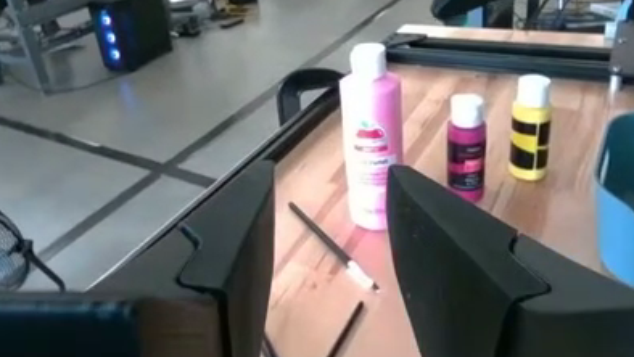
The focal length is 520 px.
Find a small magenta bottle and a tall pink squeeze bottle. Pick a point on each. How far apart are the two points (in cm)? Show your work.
Small magenta bottle: at (465, 131), depth ≈ 45.1 cm
Tall pink squeeze bottle: at (369, 87), depth ≈ 41.1 cm
Gap across the image ≈ 9.7 cm
Depth gap = 45.1 - 41.1 = 4.0 cm
Total distance = √(gap across the image² + depth gap²) = √(9.7² + 4.0²) = 10.5 cm
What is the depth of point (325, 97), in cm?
69.4
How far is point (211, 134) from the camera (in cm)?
256.3
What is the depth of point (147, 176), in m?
2.27
